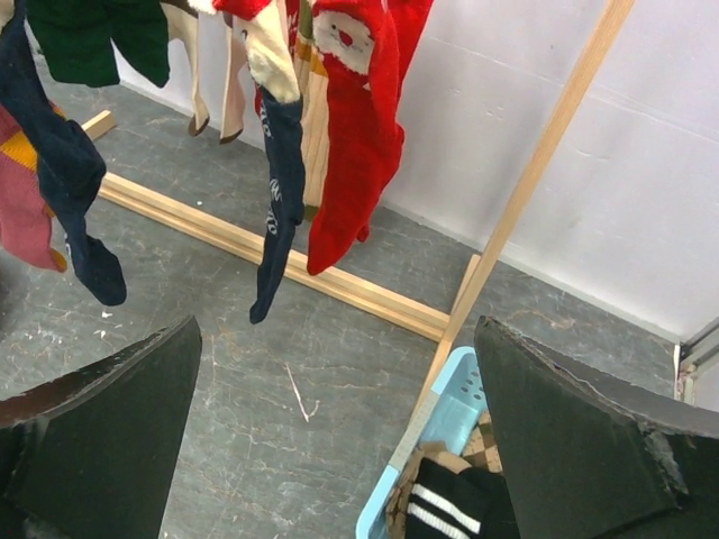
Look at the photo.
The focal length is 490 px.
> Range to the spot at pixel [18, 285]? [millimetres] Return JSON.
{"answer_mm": 536}
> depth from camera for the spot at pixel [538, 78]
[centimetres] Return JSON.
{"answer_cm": 52.3}
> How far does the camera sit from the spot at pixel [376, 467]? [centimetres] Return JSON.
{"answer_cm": 46.7}
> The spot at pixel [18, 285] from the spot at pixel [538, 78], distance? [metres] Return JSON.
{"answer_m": 0.621}
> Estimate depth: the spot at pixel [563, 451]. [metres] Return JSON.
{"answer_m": 0.092}
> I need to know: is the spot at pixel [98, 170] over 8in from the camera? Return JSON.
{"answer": true}
